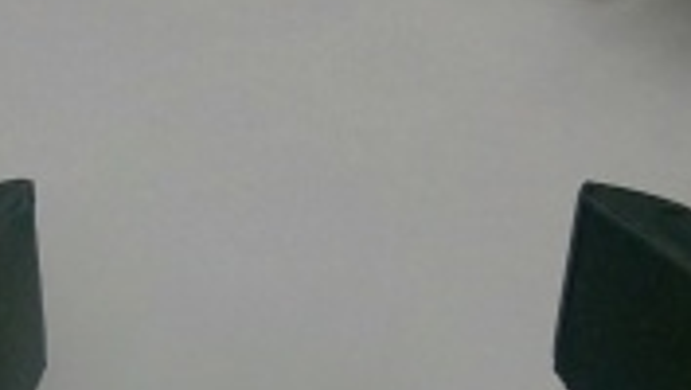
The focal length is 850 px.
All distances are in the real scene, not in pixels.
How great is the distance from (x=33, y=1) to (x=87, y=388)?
0.178 meters

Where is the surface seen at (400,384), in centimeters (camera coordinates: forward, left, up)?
(20.8, -1.3, -4.7)

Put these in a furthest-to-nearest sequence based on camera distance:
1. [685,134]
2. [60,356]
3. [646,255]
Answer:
1. [685,134]
2. [60,356]
3. [646,255]

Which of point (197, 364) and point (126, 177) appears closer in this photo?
point (197, 364)

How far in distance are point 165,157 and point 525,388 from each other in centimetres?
12.3

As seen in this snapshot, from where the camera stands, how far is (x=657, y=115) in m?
0.346

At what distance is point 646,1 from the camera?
429mm

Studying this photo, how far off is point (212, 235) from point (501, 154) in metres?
0.113

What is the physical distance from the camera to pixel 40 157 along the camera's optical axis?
0.794 feet

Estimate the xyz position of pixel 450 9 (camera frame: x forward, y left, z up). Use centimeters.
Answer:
(37.7, -4.3, 7.8)

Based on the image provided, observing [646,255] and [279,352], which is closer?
[646,255]

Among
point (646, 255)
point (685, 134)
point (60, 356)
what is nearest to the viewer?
point (646, 255)

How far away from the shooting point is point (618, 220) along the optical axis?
98 millimetres

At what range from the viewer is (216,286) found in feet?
0.719

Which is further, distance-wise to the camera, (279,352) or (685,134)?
(685,134)

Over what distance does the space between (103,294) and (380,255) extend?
8.0cm

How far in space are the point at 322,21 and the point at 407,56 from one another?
0.123ft

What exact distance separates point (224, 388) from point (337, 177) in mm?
93

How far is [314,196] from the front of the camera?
0.846 feet

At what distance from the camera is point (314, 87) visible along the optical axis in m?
0.306

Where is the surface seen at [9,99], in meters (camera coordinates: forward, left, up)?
(0.260, 0.106, 0.030)

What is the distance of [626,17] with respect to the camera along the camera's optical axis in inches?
16.18

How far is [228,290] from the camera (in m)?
0.219
